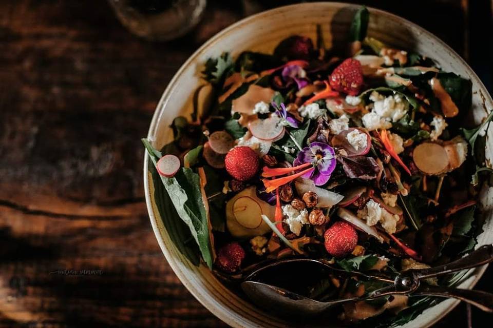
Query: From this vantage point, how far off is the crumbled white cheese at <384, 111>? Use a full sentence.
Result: Looking through the camera, the crumbled white cheese at <384, 111> is about 53.7 centimeters away.
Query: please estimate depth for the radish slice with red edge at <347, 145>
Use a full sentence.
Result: The radish slice with red edge at <347, 145> sits 51.9 centimeters from the camera.
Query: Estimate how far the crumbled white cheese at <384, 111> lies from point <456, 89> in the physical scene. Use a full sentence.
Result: A straight line from point <456, 89> to the crumbled white cheese at <384, 111> would be 5.9 centimeters long.
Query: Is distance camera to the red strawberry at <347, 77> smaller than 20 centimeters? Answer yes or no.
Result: no
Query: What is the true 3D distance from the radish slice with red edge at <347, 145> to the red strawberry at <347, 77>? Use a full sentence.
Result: Between the radish slice with red edge at <347, 145> and the red strawberry at <347, 77>, the distance is 6.1 centimeters.
